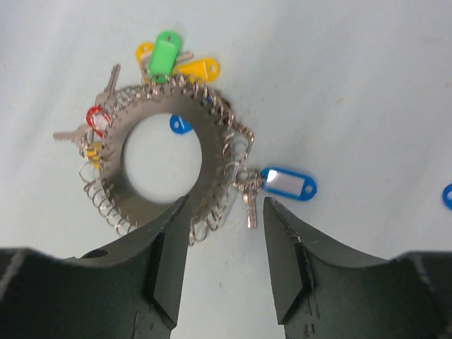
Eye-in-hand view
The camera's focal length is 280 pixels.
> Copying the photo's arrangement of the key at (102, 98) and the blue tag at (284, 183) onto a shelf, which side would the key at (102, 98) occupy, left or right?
left
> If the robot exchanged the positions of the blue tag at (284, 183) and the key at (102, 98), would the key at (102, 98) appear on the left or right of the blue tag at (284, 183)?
right
